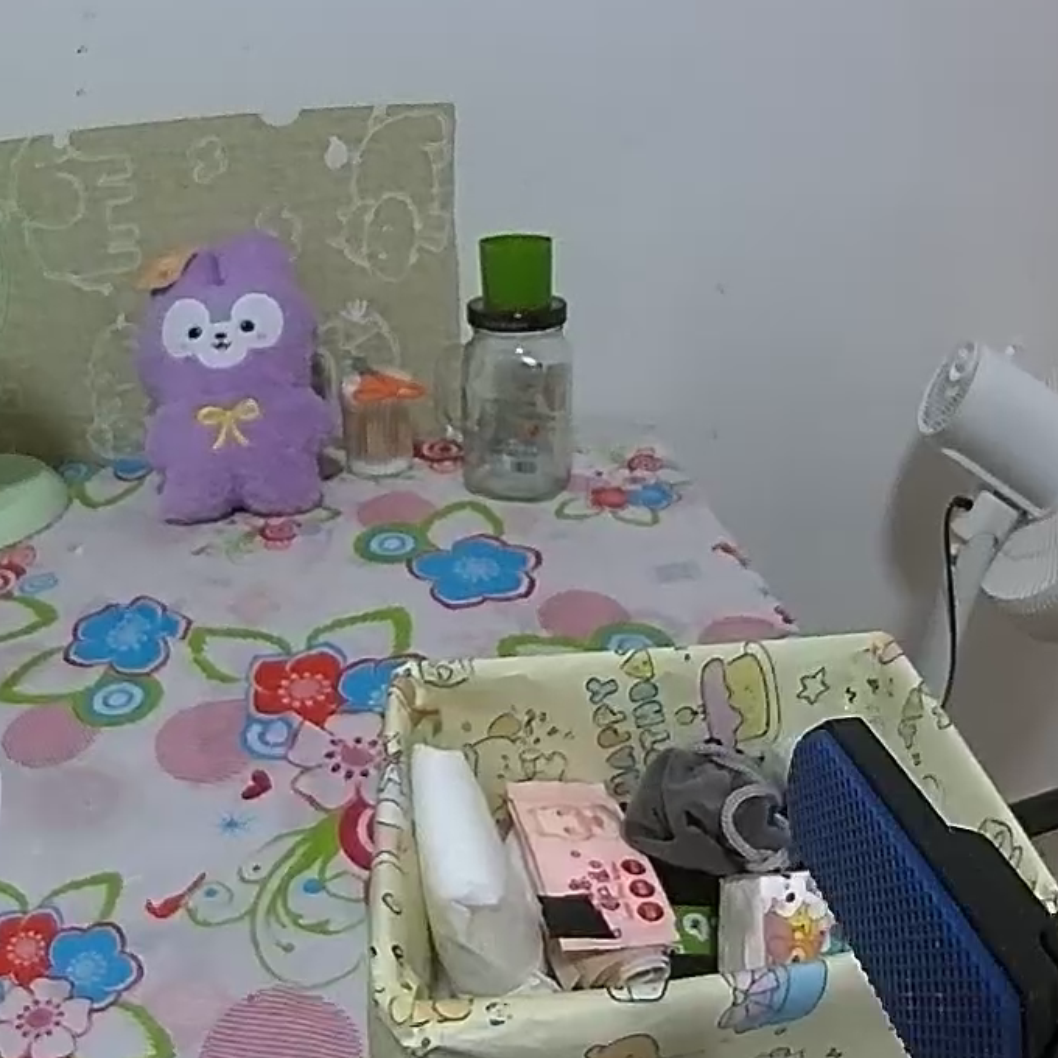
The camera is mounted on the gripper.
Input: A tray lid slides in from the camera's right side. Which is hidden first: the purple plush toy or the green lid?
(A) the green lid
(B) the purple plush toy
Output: A
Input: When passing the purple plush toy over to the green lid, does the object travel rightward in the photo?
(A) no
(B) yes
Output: B
